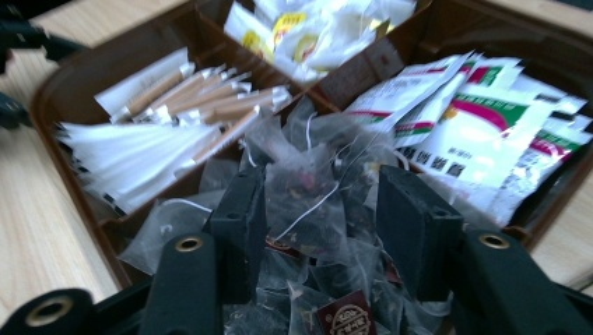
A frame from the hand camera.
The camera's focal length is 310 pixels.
Input: what depth is the spot at (532, 189) at
[A] 6 inches [B] 19 inches [C] 10 inches
Output: A
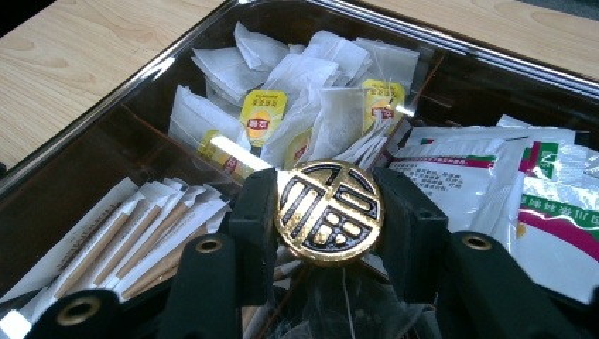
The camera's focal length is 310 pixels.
Input: what depth is the round gold-and-black knob at (328, 212) at
[A] 15 inches [B] 3 inches [C] 7 inches [D] 2 inches
Output: B
